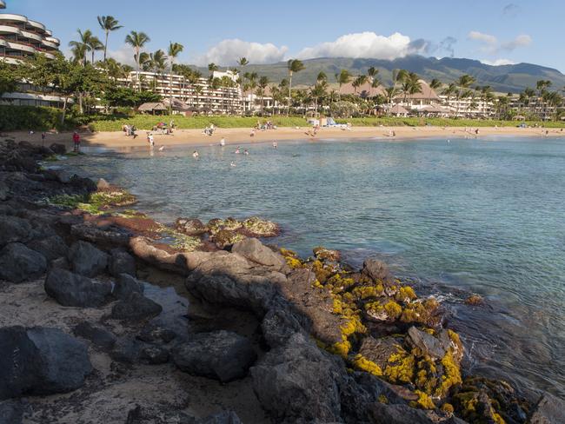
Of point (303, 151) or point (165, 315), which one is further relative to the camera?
point (303, 151)

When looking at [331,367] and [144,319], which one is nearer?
[331,367]

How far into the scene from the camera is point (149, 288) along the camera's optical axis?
11.9 m

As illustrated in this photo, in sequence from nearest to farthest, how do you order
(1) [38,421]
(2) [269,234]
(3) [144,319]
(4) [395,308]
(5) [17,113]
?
1. (1) [38,421]
2. (3) [144,319]
3. (4) [395,308]
4. (2) [269,234]
5. (5) [17,113]

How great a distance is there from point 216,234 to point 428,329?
31.6 ft

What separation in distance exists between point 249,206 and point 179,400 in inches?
744

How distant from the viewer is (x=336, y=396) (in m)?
6.38

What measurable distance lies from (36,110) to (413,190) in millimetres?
49195

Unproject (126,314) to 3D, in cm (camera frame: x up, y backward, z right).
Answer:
(-235, -963, -355)

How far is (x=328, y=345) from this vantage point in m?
9.20

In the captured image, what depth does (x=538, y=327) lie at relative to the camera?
38.5ft

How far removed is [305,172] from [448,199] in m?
15.0

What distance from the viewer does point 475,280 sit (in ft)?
49.4

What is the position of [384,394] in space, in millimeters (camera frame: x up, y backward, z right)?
(-3127, -7262, 1754)

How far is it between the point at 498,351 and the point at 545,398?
134 inches

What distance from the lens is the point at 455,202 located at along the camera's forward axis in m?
28.9

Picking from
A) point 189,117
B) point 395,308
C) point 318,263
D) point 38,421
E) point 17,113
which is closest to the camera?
point 38,421

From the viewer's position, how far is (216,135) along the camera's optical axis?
241 ft

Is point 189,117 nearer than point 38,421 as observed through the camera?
No

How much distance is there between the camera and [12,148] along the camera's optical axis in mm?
38219

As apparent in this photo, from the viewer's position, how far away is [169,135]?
65750mm

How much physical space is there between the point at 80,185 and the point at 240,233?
41.3ft

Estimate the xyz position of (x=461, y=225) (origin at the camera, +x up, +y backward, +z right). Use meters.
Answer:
(-0.72, -22.59, 9.59)
